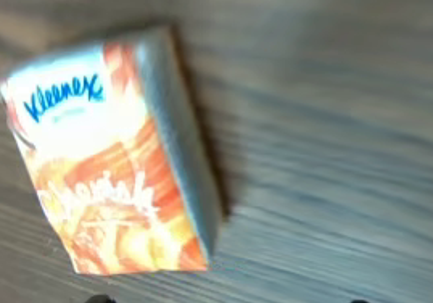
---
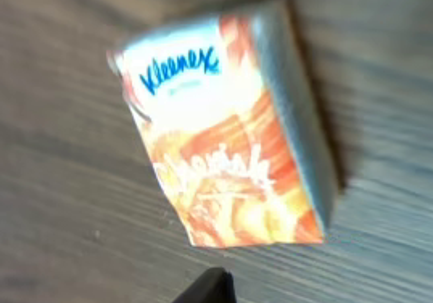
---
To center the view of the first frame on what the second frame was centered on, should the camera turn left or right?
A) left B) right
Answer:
A
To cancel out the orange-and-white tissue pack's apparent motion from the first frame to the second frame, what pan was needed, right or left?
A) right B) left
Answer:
A
